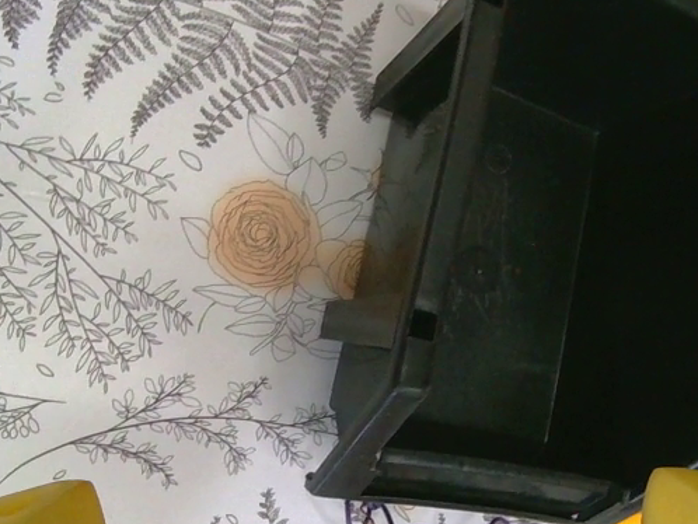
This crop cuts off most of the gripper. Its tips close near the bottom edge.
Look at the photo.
Q1. From the jaws, how far left or right is the black rectangular plastic bin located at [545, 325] in mm? Use signs: + is right.
A1. +78

Q2. How far is the black rectangular plastic bin beyond where the jaws currently end, along the gripper axis in mm?
A2. 138

